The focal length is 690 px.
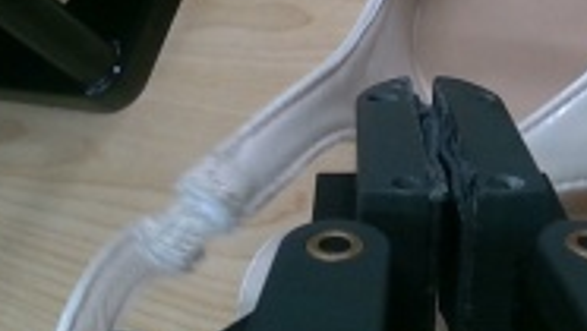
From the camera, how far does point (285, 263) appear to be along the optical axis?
72 mm

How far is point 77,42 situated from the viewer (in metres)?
0.217

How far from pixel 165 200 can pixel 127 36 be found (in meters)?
0.058

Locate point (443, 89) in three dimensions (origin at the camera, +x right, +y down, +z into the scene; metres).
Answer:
(0.026, -0.013, 0.116)

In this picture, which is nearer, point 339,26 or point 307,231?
point 307,231

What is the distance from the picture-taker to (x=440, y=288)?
0.090 meters

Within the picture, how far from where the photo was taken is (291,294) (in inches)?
2.62

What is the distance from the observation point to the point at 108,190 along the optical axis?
0.228m

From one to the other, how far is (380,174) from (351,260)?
1.6 cm

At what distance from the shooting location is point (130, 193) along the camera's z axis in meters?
0.223

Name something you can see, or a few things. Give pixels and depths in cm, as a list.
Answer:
- shoe [553,20]: 16.9 cm

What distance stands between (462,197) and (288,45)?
144 millimetres

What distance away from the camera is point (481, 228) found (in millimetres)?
79

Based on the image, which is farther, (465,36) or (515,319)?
(465,36)

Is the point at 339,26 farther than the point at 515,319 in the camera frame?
Yes

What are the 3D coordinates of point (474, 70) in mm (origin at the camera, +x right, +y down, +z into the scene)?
(49, -26, 180)

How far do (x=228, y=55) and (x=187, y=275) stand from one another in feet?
0.238

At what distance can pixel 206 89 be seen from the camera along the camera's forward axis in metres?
0.226
